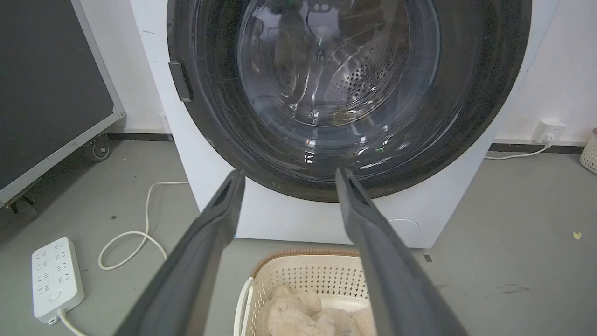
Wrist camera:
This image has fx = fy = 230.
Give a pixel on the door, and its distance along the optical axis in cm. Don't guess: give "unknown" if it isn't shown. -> (336, 70), 39.4 cm
